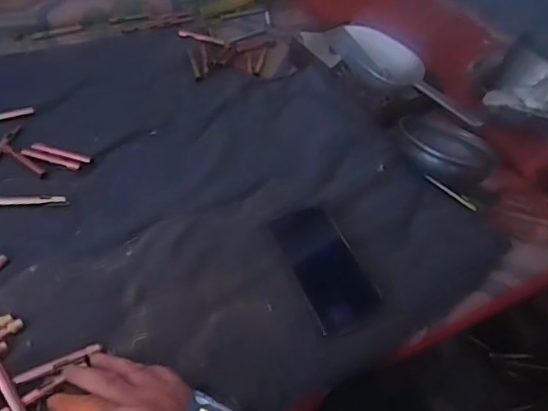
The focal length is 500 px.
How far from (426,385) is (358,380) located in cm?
56.3

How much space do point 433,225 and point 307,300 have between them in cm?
18.5

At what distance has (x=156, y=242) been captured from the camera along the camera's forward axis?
1.935ft

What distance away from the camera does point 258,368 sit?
48.4 cm

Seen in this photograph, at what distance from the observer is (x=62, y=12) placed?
35.71 inches

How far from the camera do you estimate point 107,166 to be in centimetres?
66.9

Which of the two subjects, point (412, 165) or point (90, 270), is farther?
point (412, 165)

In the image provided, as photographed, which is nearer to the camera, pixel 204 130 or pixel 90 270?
pixel 90 270

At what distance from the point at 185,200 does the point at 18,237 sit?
0.624ft

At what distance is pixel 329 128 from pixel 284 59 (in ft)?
0.685

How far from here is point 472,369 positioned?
3.259 ft

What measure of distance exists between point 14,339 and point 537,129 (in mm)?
689

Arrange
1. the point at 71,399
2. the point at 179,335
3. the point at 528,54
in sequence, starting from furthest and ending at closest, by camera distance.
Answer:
the point at 528,54 → the point at 179,335 → the point at 71,399

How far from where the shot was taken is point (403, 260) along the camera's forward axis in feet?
1.841

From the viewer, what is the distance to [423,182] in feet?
2.158

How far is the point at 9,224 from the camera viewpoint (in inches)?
23.43

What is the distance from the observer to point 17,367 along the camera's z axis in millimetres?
476

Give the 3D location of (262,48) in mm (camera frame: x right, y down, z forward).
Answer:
(-20, -281, 910)

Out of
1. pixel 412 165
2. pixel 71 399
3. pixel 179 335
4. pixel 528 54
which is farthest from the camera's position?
pixel 528 54

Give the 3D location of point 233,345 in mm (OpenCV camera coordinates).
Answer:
(-39, 138, 499)

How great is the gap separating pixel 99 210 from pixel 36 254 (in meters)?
0.086

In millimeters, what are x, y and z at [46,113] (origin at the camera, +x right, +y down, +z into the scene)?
(-318, -128, 728)

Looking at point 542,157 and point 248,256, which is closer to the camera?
point 248,256
